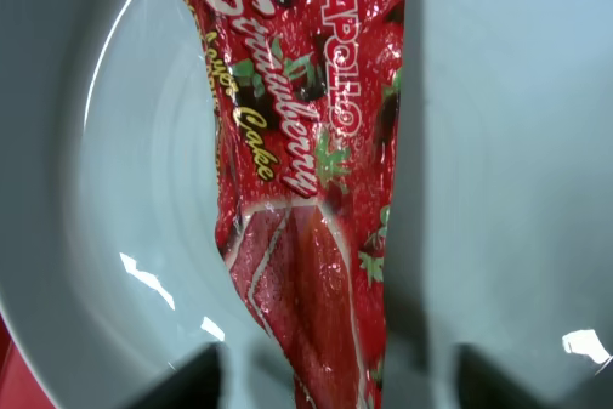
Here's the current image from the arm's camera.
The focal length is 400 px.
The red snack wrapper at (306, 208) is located 39 mm from the end effector's fingertips.
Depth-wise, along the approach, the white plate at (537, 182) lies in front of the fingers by 20 mm.
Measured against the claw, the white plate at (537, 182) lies right.
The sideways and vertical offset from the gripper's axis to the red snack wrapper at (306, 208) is 7 mm left and 38 mm up.
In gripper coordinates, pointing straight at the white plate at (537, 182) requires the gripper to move up.
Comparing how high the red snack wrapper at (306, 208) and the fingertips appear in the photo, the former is higher.
